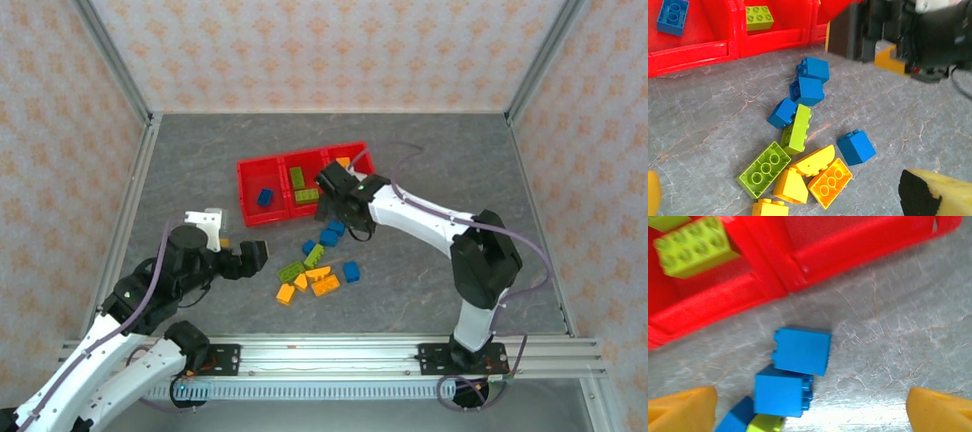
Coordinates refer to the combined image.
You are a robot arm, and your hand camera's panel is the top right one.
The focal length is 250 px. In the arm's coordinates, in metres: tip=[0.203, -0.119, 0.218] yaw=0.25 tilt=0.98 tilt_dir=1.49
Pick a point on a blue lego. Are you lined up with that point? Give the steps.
Blue lego: at (673, 13)
Going straight down, the gripper lands at: (697, 200)
Offset right in the image ≈ -0.064 m
Offset up in the image ≈ 0.225 m
Image right, in the arm's axes = (cos(yaw), sin(yaw)) = (cos(0.25), sin(0.25)) = (0.969, 0.247)
Image up, in the arm's axes = (-sin(yaw), cos(yaw)) = (-0.247, 0.969)
Move = offset right × image right + offset up × image up = -0.064 × (0.969, 0.247) + 0.225 × (-0.247, 0.969) = (-0.118, 0.202) m
Goal = tip + move = (0.203, -0.119) + (-0.118, 0.202) = (0.085, 0.083) m
Distance to move = √((-0.118)² + 0.202²) = 0.234 m
Lined up (within 0.02 m)? 0.234 ≥ 0.02, so no
